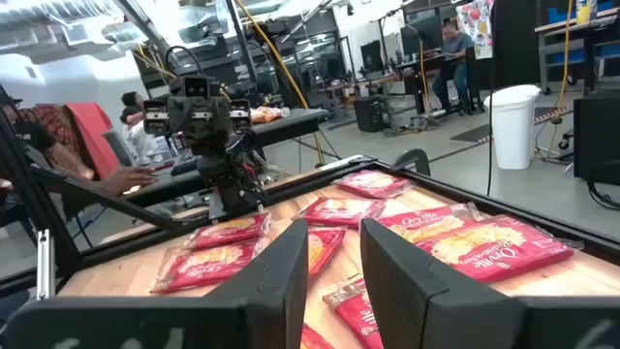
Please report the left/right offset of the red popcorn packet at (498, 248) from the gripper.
right 22.2 cm
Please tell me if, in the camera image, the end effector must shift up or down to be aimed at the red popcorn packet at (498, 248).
down
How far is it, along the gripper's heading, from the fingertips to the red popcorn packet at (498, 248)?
22.9 cm
